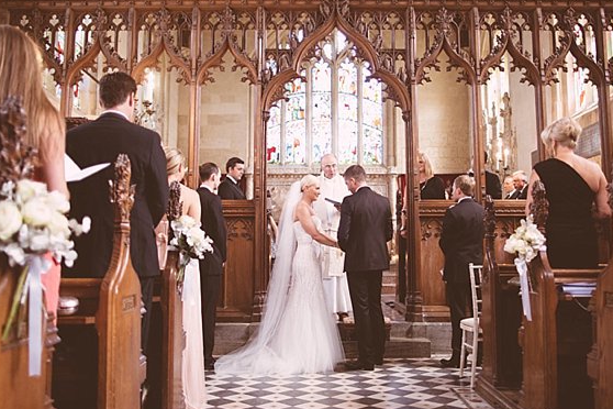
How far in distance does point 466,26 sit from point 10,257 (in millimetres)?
7332

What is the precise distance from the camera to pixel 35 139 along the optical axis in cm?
220

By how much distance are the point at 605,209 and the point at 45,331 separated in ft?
11.9

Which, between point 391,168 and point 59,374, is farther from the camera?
point 391,168

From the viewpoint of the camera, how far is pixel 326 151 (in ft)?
56.6

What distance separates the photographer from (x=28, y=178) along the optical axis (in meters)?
2.04

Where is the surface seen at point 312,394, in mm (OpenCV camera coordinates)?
(50, 1520, 5073)

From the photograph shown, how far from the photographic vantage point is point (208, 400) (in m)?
4.89

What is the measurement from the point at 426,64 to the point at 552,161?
389cm

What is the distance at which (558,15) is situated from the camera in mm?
7957

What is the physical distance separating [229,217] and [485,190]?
317 centimetres

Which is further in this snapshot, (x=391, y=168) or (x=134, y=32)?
(x=391, y=168)

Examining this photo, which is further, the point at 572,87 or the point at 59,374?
the point at 572,87

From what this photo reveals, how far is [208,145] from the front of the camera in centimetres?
1744

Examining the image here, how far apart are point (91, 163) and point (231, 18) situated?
5344 millimetres

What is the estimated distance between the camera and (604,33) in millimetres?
7999

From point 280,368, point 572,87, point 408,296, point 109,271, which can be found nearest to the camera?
point 109,271

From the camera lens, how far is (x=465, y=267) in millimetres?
5979

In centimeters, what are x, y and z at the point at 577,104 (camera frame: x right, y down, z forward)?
(488, -179, 1112)

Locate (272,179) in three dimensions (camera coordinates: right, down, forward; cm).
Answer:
(-88, -66, 1666)

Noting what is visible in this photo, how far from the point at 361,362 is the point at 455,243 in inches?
57.4

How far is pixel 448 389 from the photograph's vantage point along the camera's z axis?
204 inches

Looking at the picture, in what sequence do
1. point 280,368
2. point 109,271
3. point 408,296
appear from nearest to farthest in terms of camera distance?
point 109,271 → point 280,368 → point 408,296
